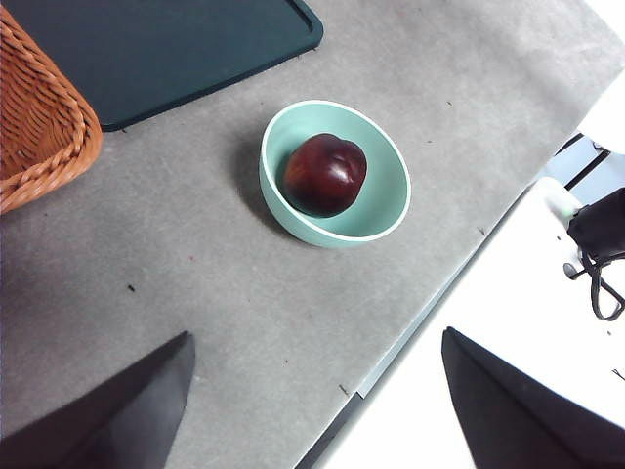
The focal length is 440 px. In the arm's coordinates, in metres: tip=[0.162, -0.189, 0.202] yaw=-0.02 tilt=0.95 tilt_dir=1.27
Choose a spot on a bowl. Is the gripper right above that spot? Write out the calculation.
Bowl: at (378, 210)
Where the gripper would land: (217, 430)
Offset right in the picture ~ 0.104 m
Offset up in the picture ~ 0.160 m
Picture right, in the arm's axes = (cos(yaw), sin(yaw)) = (cos(-0.02), sin(-0.02)) = (1.000, -0.020)
Picture up, in the arm's axes = (-sin(yaw), cos(yaw)) = (0.020, 1.000)
Move = offset right * picture right + offset up * picture up = 0.104 * (1.000, -0.020) + 0.160 * (0.020, 1.000) = (0.107, 0.158) m
Goal = tip + move = (0.162, -0.189) + (0.107, 0.158) = (0.269, -0.031) m
Length of the move = sqrt(0.107**2 + 0.158**2) = 0.191 m
Lined up (within 0.02 m)? 0.191 >= 0.02, so no
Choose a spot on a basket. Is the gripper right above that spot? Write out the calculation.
Basket: at (51, 134)
Where the gripper would land: (217, 430)
Offset right in the picture ~ -0.124 m
Offset up in the picture ~ 0.152 m
Picture right, in the arm's axes = (cos(yaw), sin(yaw)) = (cos(-0.02), sin(-0.02)) = (1.000, -0.020)
Picture up, in the arm's axes = (-sin(yaw), cos(yaw)) = (0.020, 1.000)
Move = offset right * picture right + offset up * picture up = -0.124 * (1.000, -0.020) + 0.152 * (0.020, 1.000) = (-0.121, 0.154) m
Goal = tip + move = (0.162, -0.189) + (-0.121, 0.154) = (0.041, -0.035) m
Length of the move = sqrt((-0.121)**2 + 0.154**2) = 0.196 m
Lined up (within 0.02 m)? 0.196 >= 0.02, so no
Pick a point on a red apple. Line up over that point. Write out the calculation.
Red apple: at (326, 168)
Where the gripper would land: (217, 430)
Offset right in the picture ~ 0.048 m
Offset up in the picture ~ 0.165 m
Picture right, in the arm's axes = (cos(yaw), sin(yaw)) = (cos(-0.02), sin(-0.02)) = (1.000, -0.020)
Picture up, in the arm's axes = (-sin(yaw), cos(yaw)) = (0.020, 1.000)
Move = offset right * picture right + offset up * picture up = 0.048 * (1.000, -0.020) + 0.165 * (0.020, 1.000) = (0.051, 0.164) m
Goal = tip + move = (0.162, -0.189) + (0.051, 0.164) = (0.213, -0.025) m
Length of the move = sqrt(0.051**2 + 0.164**2) = 0.172 m
Already lined up (within 0.02 m)? 0.172 >= 0.02, so no
